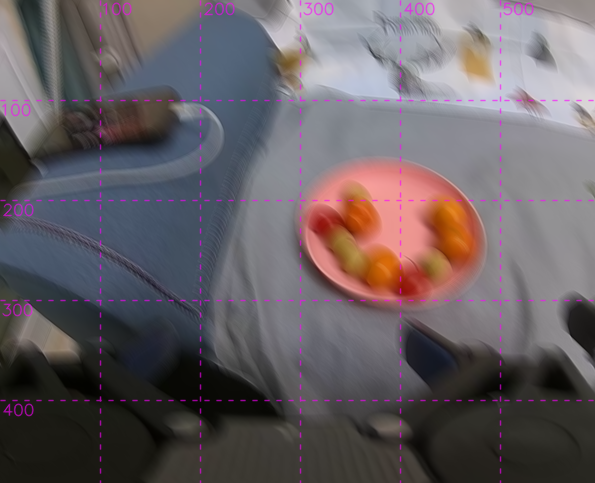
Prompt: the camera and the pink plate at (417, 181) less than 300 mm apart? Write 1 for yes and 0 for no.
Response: 0

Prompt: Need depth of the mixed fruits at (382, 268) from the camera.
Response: Around 323 mm

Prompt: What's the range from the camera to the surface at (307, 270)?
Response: Around 358 mm

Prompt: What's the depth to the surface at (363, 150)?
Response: Around 480 mm

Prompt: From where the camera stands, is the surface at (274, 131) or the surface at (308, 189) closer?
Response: The surface at (308, 189)

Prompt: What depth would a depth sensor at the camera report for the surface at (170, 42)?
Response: Around 458 mm

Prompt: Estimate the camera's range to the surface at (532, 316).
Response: Around 292 mm

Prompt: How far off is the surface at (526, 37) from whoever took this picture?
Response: Around 527 mm

